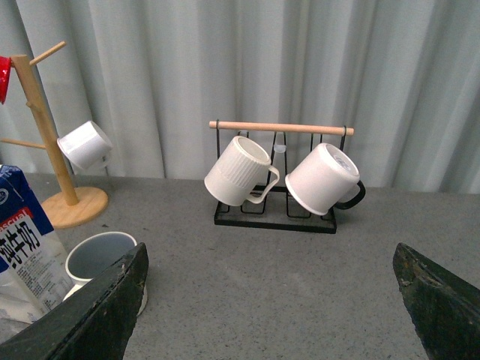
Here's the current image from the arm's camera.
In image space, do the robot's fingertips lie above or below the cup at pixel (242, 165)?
below
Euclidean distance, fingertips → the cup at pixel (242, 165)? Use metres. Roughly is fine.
roughly 0.38 metres
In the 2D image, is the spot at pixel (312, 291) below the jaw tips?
yes
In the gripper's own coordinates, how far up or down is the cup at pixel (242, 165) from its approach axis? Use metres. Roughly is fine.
0.14 metres down
